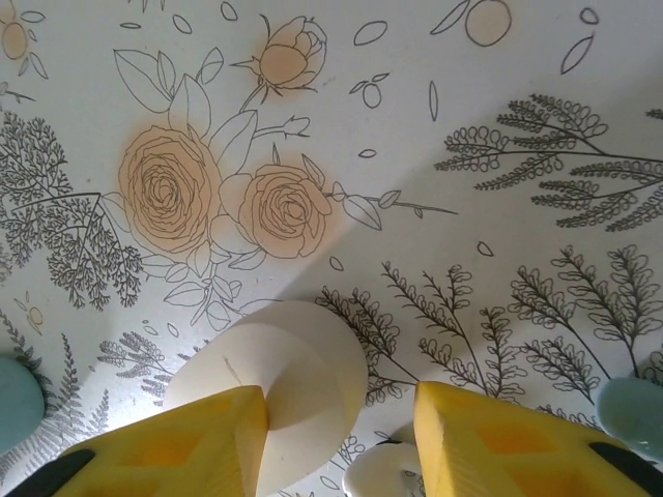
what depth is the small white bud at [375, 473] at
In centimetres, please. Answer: 10.7 cm from the camera.
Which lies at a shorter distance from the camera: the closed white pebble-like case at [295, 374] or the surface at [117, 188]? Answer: The closed white pebble-like case at [295, 374] is closest.
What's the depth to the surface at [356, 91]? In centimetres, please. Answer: The surface at [356, 91] sits about 9.8 cm away.
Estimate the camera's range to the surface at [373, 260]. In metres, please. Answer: It's roughly 0.105 m from the lens.
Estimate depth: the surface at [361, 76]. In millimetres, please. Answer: 97 mm from the camera.
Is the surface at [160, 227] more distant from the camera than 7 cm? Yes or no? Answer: Yes
